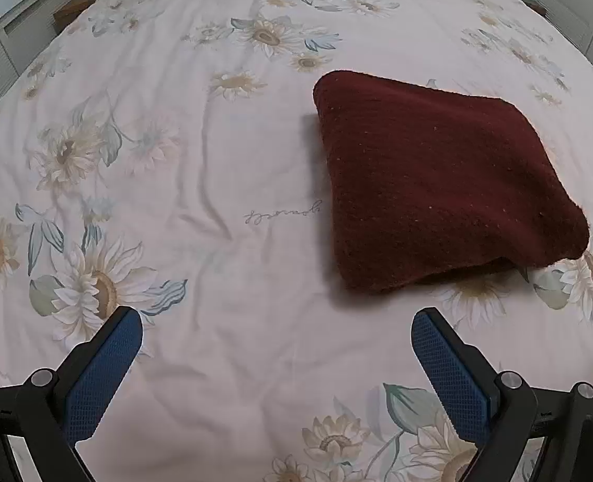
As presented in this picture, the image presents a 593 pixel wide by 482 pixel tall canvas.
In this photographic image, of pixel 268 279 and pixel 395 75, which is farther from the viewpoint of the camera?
pixel 395 75

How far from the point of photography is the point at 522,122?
0.28 metres

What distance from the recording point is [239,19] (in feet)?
1.68

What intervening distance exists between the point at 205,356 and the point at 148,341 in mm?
53

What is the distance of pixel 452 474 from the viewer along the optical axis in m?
0.20

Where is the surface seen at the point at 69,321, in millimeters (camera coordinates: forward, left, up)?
(244, 213, -79)

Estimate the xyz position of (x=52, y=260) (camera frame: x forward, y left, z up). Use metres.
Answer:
(0.272, 0.260, -0.024)

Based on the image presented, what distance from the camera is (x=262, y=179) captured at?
0.33m

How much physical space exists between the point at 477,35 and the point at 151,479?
2.928ft

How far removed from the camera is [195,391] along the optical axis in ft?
0.77

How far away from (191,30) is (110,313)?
20.77 inches

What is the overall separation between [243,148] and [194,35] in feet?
1.09

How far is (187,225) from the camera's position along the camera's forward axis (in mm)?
301

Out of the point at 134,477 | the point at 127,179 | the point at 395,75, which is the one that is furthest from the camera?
the point at 395,75

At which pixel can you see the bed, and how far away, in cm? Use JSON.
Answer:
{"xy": [219, 155], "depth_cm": 34.0}

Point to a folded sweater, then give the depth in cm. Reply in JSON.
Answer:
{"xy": [438, 182], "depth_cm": 24.2}

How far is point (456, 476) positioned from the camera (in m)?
0.20

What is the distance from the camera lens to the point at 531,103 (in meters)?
0.41

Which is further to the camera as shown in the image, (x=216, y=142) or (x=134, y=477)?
(x=216, y=142)
